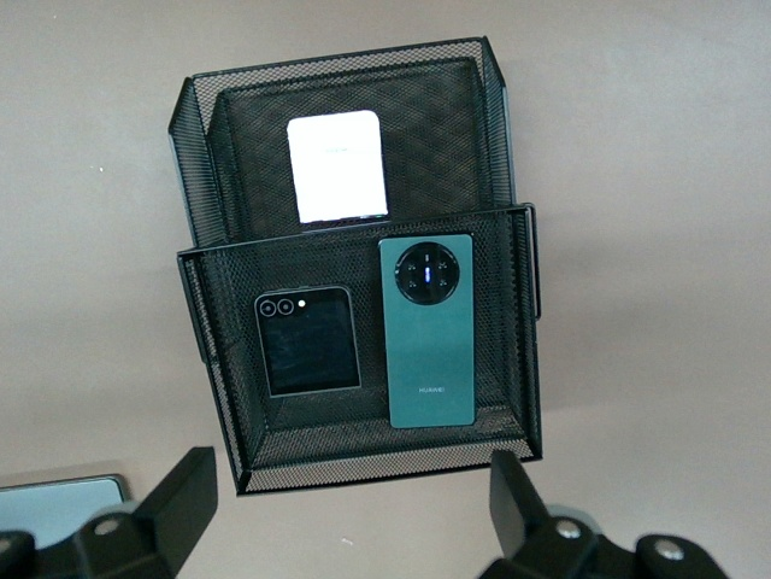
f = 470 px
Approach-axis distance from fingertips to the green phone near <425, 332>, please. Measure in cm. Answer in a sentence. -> The forward offset of the green phone near <425, 332> from the gripper's fingertips along the tool axis is 19.4 centimetres.
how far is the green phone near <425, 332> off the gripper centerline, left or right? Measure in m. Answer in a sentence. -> For the fingers to line up with the green phone near <425, 332>, the hand should shift 0.041 metres to the right.
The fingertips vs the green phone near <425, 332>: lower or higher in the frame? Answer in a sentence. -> The fingertips are lower in the frame.
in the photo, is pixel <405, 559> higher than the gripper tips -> No.
